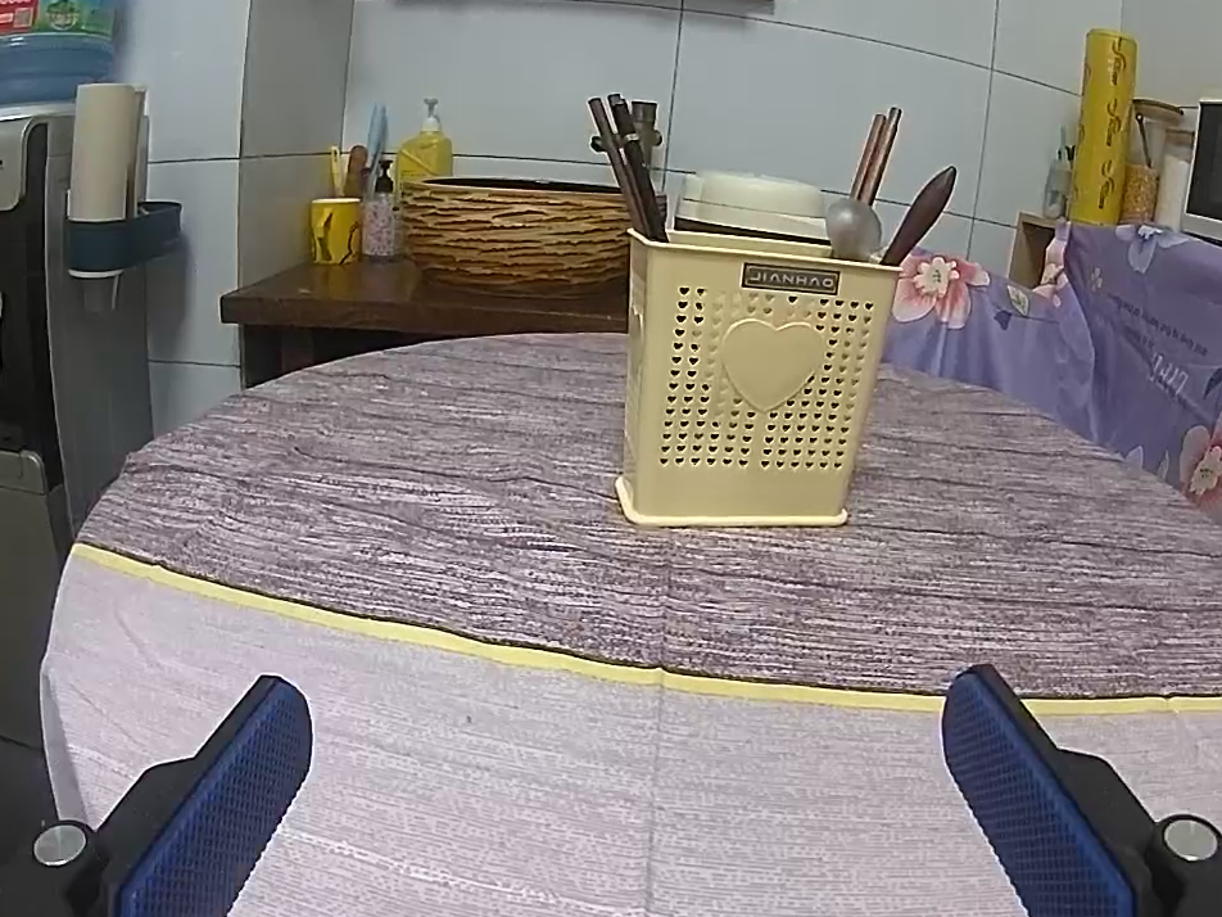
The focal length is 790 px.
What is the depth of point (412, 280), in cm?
108.7
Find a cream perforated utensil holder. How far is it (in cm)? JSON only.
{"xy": [756, 340], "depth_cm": 40.2}
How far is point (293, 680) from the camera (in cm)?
28.0
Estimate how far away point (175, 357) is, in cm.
103.1
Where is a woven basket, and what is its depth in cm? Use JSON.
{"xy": [471, 230], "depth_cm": 96.2}
